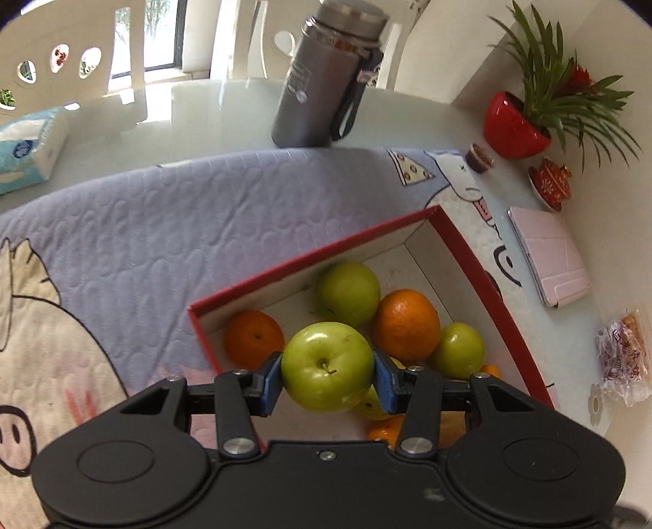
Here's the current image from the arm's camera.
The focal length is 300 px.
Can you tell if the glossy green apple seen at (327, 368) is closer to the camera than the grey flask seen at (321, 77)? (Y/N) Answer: Y
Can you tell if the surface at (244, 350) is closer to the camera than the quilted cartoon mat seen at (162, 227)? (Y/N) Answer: Y
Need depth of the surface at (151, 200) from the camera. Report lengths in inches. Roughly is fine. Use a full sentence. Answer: The camera sees the surface at (151, 200) at a depth of 9in.
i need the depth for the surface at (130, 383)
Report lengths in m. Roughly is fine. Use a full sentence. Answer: The surface at (130, 383) is at a depth of 0.17m.
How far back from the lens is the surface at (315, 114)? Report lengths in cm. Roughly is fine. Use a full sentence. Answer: The distance from the camera to the surface at (315, 114) is 27cm.
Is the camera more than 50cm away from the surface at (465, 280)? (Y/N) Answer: N
